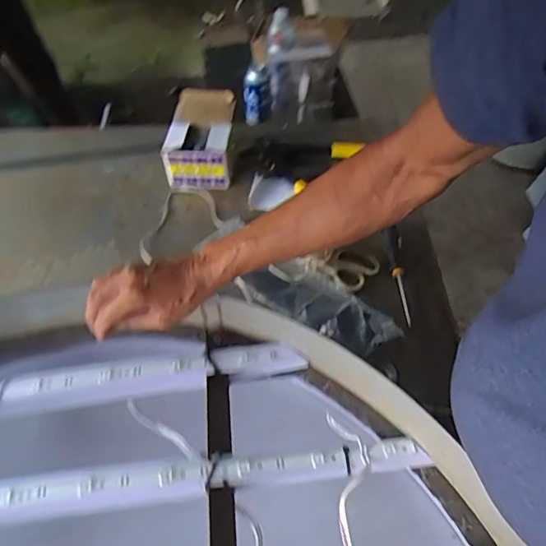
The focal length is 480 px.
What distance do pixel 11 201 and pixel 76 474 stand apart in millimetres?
597

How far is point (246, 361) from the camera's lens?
0.56 m

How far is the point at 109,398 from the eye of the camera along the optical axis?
1.843 ft

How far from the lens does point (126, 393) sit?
558 millimetres

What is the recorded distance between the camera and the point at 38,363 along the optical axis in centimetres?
65.7

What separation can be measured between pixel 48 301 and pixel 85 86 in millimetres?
2099

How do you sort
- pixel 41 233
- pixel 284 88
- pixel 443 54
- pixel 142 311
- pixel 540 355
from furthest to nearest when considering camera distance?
pixel 284 88 > pixel 41 233 > pixel 142 311 > pixel 443 54 > pixel 540 355

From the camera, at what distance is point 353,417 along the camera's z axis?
21.32 inches

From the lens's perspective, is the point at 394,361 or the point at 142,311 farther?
the point at 394,361

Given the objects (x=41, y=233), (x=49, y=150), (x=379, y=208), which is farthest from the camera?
(x=49, y=150)

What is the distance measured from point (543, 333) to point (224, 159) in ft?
2.13

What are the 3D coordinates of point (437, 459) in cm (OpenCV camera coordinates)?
(16.7, 19.0, 48.9)

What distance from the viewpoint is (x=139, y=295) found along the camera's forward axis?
0.51 metres

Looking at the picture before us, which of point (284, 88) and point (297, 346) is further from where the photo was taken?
point (284, 88)

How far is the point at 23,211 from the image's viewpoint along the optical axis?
863 mm

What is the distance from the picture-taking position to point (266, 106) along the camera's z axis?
123.4 cm

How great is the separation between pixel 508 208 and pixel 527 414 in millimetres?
1509

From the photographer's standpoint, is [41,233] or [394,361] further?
[41,233]

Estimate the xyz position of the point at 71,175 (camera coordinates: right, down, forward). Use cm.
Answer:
(-39.2, -19.0, 93.4)

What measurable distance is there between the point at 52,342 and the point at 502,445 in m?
0.55

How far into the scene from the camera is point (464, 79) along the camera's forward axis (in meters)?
0.34

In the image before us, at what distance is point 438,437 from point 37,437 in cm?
50.1

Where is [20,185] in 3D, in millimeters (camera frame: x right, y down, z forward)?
(-483, -167, 915)
